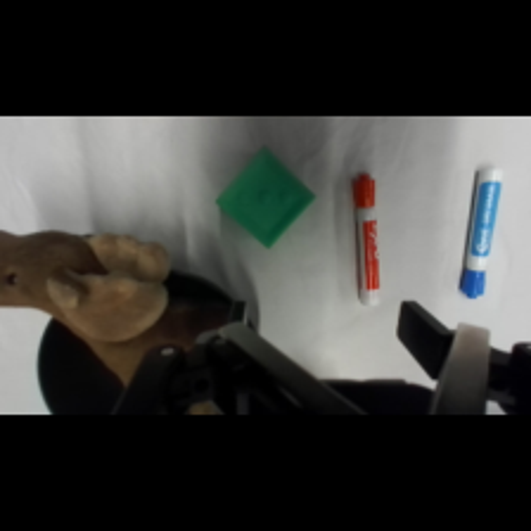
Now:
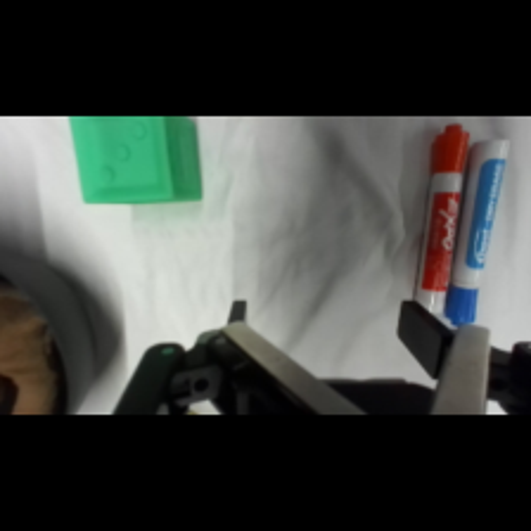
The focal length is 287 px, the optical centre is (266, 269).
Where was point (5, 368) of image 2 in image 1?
hidden
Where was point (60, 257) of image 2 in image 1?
[200, 272]
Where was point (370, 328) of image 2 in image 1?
[442, 302]
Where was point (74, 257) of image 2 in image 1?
[213, 271]
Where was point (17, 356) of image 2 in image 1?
hidden
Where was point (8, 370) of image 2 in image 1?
hidden
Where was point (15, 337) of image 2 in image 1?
hidden
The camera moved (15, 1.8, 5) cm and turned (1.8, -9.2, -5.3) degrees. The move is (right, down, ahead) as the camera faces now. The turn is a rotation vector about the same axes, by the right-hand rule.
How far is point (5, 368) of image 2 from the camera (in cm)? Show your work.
Same point in image 1: hidden, so can't triangulate
Depth ≈ 18.9 cm
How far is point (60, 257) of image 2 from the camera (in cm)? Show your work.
Same point in image 1: (200, 272)
Lens distortion: small
Corrected for the turn = (200, 272) rotated by (-1.8, 9.2, 5.3) degrees = (247, 277)
Parallax in x = 247 - 60 = 187 px
Pixels from centre = 247 - 266 = -19 px
Depth = (focal length · move right - pixels from centre · move ahead) / parallax = (287 · 15 - (-19) · 5) / 187 = (4305 - (-95)) / 187 = 4400 / 187 = 23.5 cm
